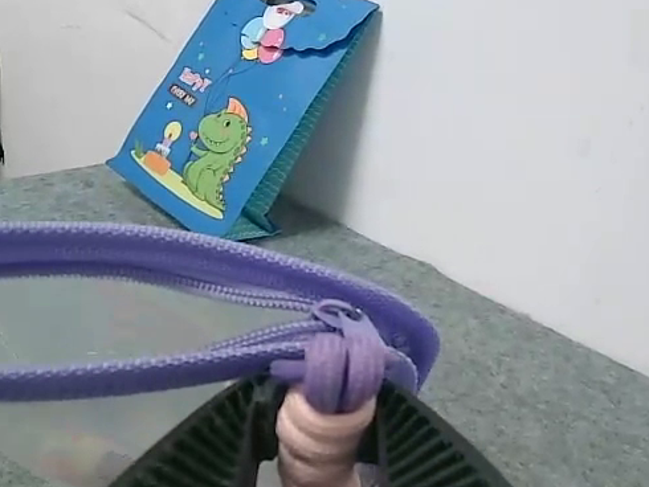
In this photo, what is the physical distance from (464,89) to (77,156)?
658 millimetres

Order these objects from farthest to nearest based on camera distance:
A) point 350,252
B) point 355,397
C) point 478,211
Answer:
point 350,252 > point 478,211 > point 355,397

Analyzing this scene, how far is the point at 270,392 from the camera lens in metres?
0.113

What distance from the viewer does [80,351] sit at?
39.9 centimetres

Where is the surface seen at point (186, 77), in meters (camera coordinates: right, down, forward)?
(-0.138, -0.166, 0.614)

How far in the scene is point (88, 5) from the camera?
821 millimetres

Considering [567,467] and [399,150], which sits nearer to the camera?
[567,467]

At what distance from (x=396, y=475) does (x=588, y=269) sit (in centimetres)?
41.9

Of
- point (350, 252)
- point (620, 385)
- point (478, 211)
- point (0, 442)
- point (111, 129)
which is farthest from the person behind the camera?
point (111, 129)

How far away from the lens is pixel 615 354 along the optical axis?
0.463 metres

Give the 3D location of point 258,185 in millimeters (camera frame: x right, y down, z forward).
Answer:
(-58, -51, 538)

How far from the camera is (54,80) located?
924mm

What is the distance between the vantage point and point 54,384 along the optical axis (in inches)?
4.48

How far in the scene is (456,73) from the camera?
0.500m

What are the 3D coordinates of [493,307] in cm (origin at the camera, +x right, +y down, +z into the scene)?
(14.7, 5.6, 50.9)

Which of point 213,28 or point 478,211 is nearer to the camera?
point 478,211

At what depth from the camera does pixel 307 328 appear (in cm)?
11.7

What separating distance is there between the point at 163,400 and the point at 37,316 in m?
0.134

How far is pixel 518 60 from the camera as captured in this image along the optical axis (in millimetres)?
463

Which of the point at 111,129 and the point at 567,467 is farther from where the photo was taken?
the point at 111,129

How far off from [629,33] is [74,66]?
2.427 feet

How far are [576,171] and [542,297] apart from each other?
0.110m

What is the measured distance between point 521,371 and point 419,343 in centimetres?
33.2
